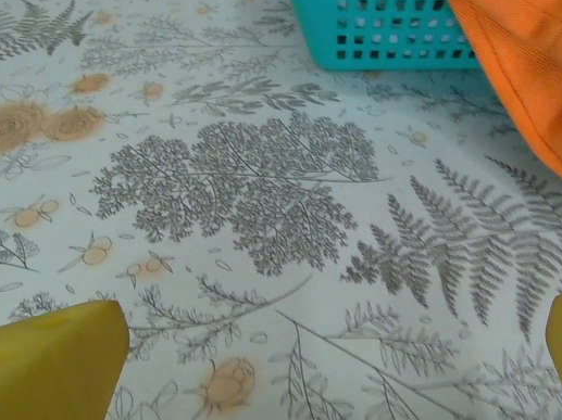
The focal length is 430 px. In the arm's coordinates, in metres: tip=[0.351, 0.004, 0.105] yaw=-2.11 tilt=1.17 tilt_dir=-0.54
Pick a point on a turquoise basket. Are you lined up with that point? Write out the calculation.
Turquoise basket: pixel (383, 8)
Spot straight below the gripper: (336, 411)
Error right in the picture ≈ 0.031 m
Error up in the picture ≈ 0.186 m
Picture right, in the arm's axes = (cos(yaw), sin(yaw)) = (cos(-2.11), sin(-2.11)) = (-0.513, -0.858)
Picture up, in the arm's axes = (-sin(yaw), cos(yaw)) = (0.858, -0.513)
Move = error right × picture right + error up × picture up = 0.031 × (-0.513, -0.858) + 0.186 × (0.858, -0.513) = (0.144, -0.122) m
Target = tip + move = (0.351, 0.004) + (0.144, -0.122) = (0.495, -0.118) m
Length of the move = √(0.144² + (-0.122)²) = 0.189 m
Lined up (within 0.02 m)? 0.189 ≥ 0.02, so no
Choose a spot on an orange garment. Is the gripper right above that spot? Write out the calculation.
Orange garment: pixel (558, 29)
Spot straight below the gripper: (336, 411)
Error right in the picture ≈ 0.092 m
Error up in the picture ≈ 0.113 m
Picture right, in the arm's axes = (cos(yaw), sin(yaw)) = (cos(-2.11), sin(-2.11)) = (-0.513, -0.858)
Picture up, in the arm's axes = (-sin(yaw), cos(yaw)) = (0.858, -0.513)
Move = error right × picture right + error up × picture up = 0.092 × (-0.513, -0.858) + 0.113 × (0.858, -0.513) = (0.050, -0.137) m
Target = tip + move = (0.351, 0.004) + (0.050, -0.137) = (0.401, -0.133) m
Length of the move = √(0.050² + (-0.137)²) = 0.146 m
Lined up (within 0.02 m)? 0.146 ≥ 0.02, so no
